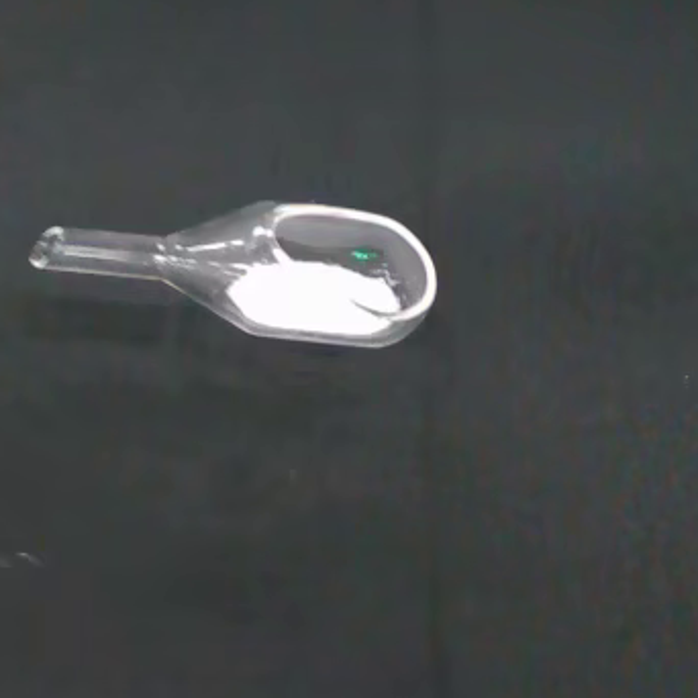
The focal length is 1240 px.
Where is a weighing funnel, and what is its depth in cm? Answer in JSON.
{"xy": [274, 274], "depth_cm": 32.5}
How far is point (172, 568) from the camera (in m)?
0.29
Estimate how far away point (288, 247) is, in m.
0.32
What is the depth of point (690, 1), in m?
0.40
